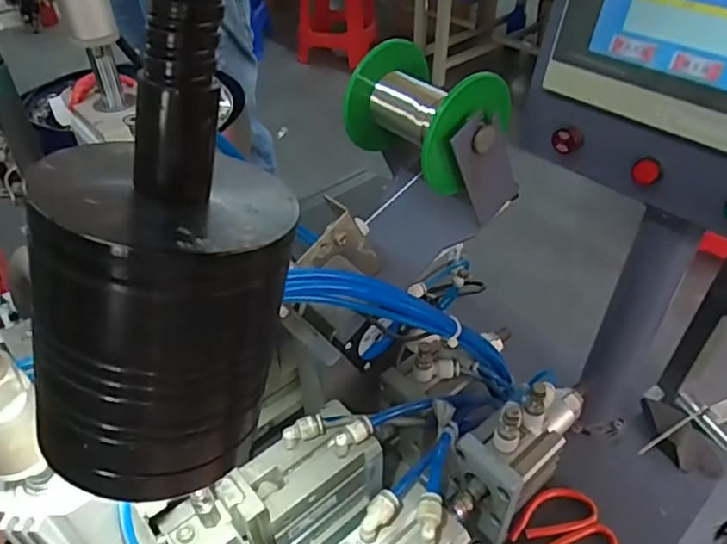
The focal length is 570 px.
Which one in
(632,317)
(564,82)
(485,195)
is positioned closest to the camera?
(485,195)

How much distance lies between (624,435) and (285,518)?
1.158 ft

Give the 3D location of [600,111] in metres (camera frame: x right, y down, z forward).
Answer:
(0.156, -0.105, 0.372)

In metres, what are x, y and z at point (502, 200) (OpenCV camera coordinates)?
(0.089, -0.046, 0.363)

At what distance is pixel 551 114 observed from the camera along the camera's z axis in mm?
398

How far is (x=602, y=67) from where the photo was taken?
1.183 ft

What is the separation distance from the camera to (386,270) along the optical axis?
1.244 ft

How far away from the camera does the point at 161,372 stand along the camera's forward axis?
0.316 feet

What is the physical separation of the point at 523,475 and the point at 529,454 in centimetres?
1.5

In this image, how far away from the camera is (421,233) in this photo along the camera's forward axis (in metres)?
0.377

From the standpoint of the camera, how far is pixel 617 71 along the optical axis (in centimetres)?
35.5

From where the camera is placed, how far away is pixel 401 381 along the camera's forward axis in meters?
0.396

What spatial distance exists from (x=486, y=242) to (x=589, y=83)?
1.229 metres

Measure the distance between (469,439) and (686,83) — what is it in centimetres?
24.7

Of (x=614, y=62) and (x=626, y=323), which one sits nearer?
(x=614, y=62)

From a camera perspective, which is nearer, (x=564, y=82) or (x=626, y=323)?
(x=564, y=82)

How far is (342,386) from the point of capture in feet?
1.389

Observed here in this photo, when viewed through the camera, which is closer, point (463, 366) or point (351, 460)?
point (351, 460)

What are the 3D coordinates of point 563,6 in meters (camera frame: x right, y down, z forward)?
(0.129, -0.171, 0.366)

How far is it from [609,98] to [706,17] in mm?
67

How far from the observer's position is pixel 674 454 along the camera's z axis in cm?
51.0

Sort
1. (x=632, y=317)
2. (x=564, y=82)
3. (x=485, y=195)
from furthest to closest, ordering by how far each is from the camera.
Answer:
(x=632, y=317), (x=564, y=82), (x=485, y=195)

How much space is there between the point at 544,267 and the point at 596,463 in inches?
40.18
